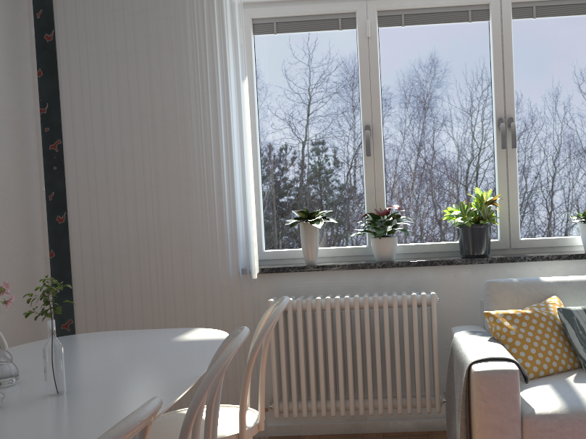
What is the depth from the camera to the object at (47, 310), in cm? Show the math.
Edges: (57, 280), (47, 394)
True span parallel to the image plane ≈ 28.4 cm
Span in pixels = √((57 − 47)² + (394 − 280)²) = 114 px
Focal length ≈ 640 px
Distance = focal length × true span / span in pixels = 640 × 28.4 / 114 = 159.4 cm
